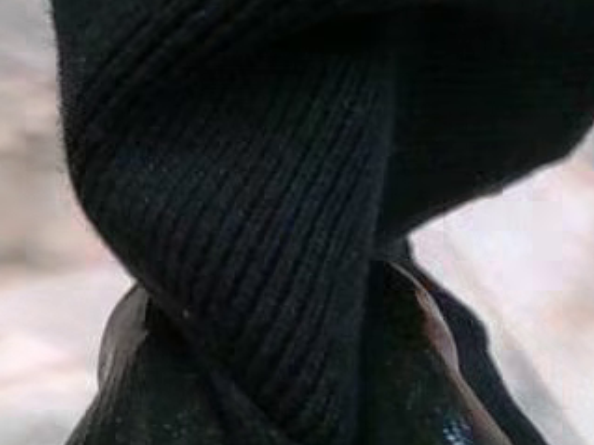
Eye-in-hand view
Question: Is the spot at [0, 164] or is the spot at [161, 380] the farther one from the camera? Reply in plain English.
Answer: Looks like the spot at [0, 164].

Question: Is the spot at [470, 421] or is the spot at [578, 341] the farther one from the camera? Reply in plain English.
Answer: Looks like the spot at [578, 341].

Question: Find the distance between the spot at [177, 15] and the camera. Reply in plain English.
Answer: It's about 5.6 cm away.

